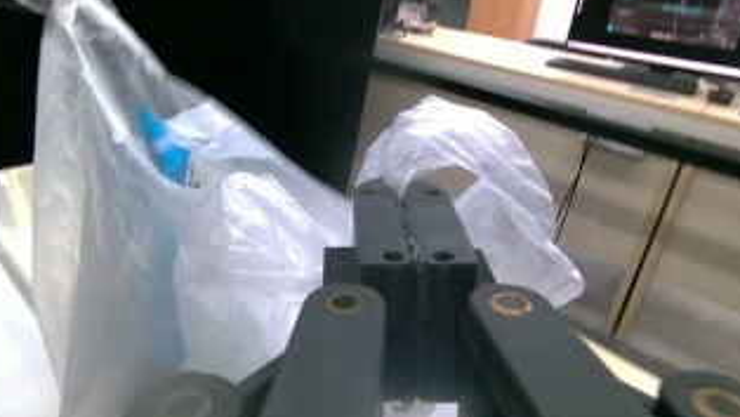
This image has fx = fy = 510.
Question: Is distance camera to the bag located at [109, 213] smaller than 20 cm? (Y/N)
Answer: Y

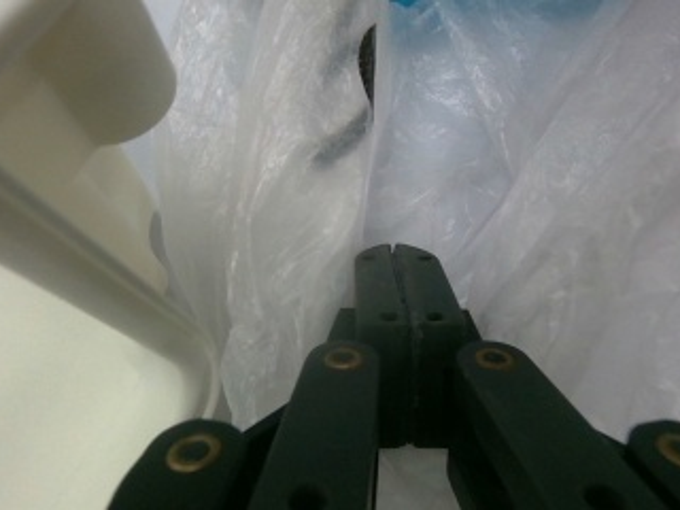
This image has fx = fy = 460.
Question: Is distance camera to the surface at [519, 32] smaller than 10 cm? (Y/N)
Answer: N

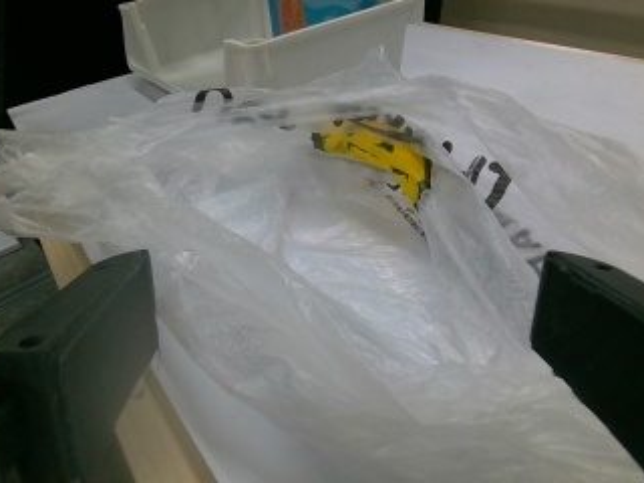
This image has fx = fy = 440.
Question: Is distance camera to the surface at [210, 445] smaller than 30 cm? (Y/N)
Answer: Y

